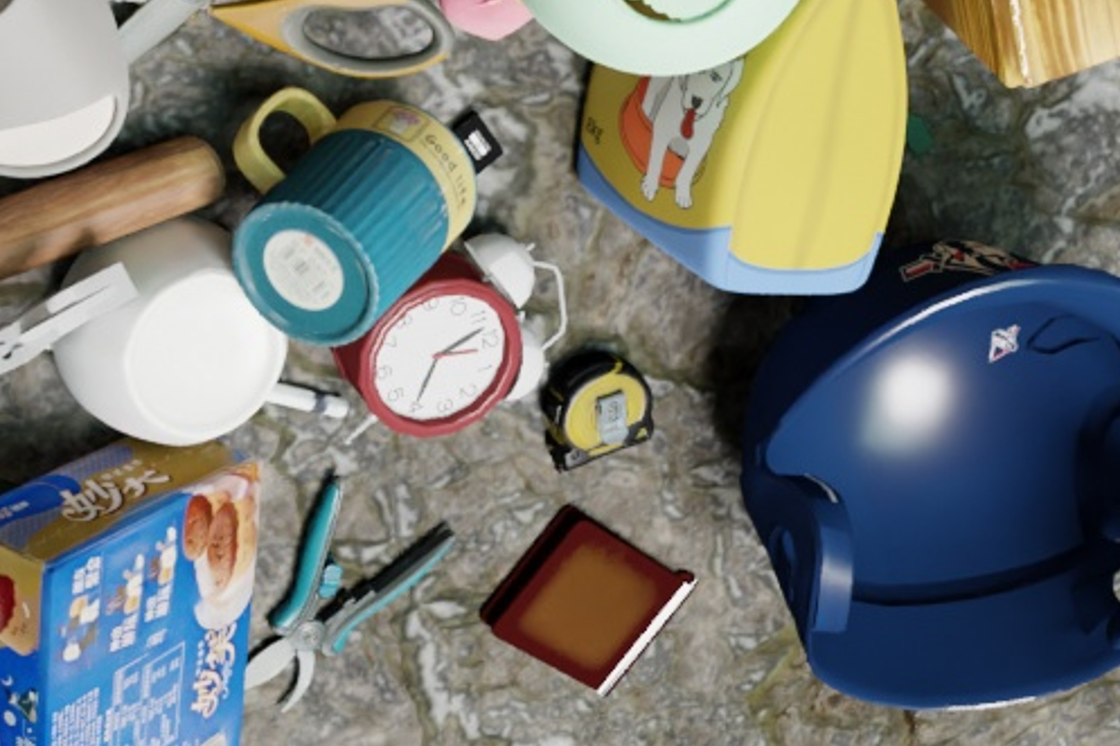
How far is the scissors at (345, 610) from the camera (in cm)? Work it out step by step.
Edges: (339, 475), (246, 687)
Actual size parallel to the image plane: about 12.8 cm
Size in pixels = sqrt((339 - 246)^2 + (687 - 475)^2) = 232 px
Focal length: about 2070 px
Distance = focal length * actual size / size in pixels = 2070 * 12.8 / 232 = 114.2 cm
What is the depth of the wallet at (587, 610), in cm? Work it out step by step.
Edges: (518, 562), (653, 640)
Actual size parallel to the image plane: about 9.2 cm
Size in pixels = sqrt((653 - 518)^2 + (640 - 562)^2) = 156 px
Distance = focal length * actual size / size in pixels = 2070 * 9.2 / 156 = 122.1 cm
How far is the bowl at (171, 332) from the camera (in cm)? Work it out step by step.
Edges: (107, 244), (220, 437)
Actual size parallel to the image plane: about 11.0 cm
Size in pixels = sqrt((220 - 107)^2 + (437 - 244)^2) = 224 px
Distance = focal length * actual size / size in pixels = 2070 * 11.0 / 224 = 101.7 cm
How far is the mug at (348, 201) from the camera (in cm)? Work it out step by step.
Edges: (232, 154), (498, 154)
Actual size parallel to the image plane: about 12.8 cm
Size in pixels = 498 - 232 = 266 px
Distance = focal length * actual size / size in pixels = 2070 * 12.8 / 266 = 99.6 cm
